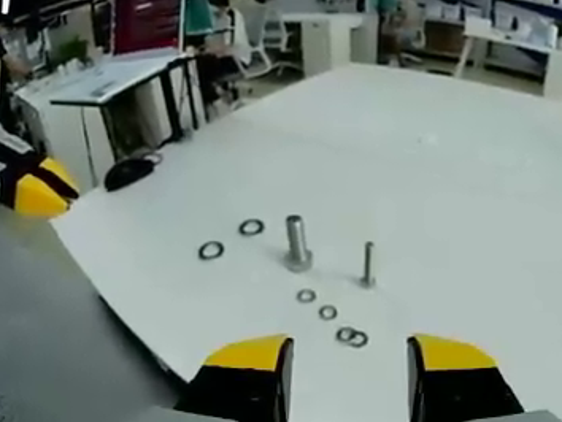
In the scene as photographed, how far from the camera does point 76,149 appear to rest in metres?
1.866

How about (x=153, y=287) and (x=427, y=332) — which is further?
(x=153, y=287)

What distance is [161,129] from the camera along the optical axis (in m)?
2.219

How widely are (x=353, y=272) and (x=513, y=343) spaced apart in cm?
19.6

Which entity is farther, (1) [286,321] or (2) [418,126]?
(2) [418,126]

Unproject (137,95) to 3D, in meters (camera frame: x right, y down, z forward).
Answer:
(-1.042, -0.783, 2.133)

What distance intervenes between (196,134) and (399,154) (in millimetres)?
471

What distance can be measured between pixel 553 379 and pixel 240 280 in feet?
1.160

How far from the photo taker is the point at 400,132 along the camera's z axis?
0.667 m

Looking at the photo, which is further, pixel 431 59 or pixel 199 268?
pixel 431 59

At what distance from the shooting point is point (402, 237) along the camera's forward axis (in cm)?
41.0

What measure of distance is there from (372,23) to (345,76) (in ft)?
11.600

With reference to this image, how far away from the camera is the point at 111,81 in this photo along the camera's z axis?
67.9 centimetres

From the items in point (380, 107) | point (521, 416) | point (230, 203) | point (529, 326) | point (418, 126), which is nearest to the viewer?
point (521, 416)

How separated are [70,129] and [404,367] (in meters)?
2.204

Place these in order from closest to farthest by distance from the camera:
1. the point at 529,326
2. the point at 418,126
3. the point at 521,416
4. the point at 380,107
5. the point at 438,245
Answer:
1. the point at 521,416
2. the point at 529,326
3. the point at 438,245
4. the point at 418,126
5. the point at 380,107

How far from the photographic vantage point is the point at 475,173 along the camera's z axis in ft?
1.664

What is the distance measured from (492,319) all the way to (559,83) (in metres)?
3.115

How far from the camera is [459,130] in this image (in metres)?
0.655

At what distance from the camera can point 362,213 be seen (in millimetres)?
461

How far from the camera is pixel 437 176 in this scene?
20.27 inches

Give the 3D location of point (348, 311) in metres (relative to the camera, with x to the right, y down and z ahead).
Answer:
(0.067, 0.104, 0.330)

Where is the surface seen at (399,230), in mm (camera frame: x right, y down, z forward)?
(153, 27, 419)
